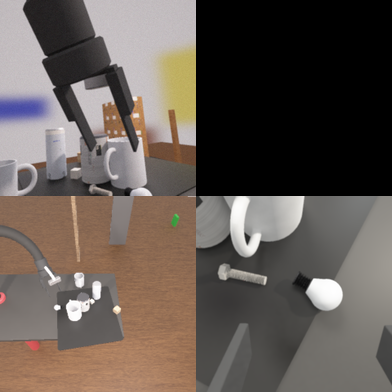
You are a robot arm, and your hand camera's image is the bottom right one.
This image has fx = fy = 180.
Less than 40 cm between the lens and the bulb seen at <320, 291>? Reply YES or NO.
YES.
Less than 9 cm between the lens and the bolt seen at <228, 273>? Reply YES or NO.
NO.
Less than 10 cm between the lens and pixel <342, 321>? Reply YES or NO.
NO.
Less than 10 cm between the lens and pixel <300, 309>? Reply YES or NO.
NO.
Less than 40 cm between the lens and pixel <207, 313>? Reply YES or NO.
YES.
Less than 8.5 cm between the lens and pixel <276, 343>? Reply YES or NO.
NO.
the depth at pixel <347, 249>, in centimeters?
About 21.1 cm.
What's the length of the vector from the bolt seen at <228, 273> to the bulb seen at <320, 291>, in centimeters?
About 10.1 cm.
